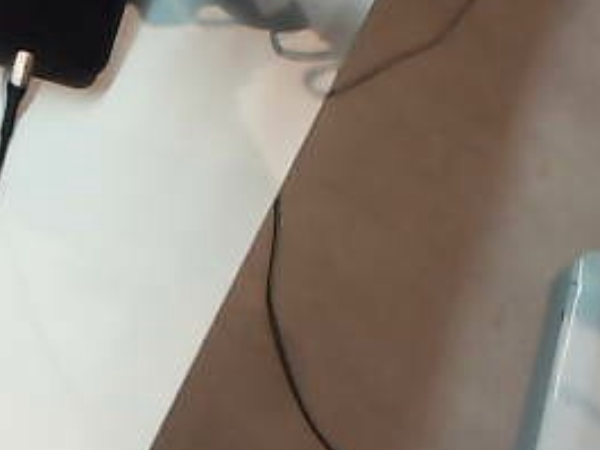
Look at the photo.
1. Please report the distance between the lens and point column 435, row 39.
183 cm from the camera.
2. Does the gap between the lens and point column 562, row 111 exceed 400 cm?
nope
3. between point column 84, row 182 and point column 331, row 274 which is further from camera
Point column 331, row 274 lies farther out.
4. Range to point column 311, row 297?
I'd estimate 144 cm.
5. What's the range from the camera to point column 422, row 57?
I'd say 179 cm.
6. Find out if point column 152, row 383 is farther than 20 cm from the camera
yep
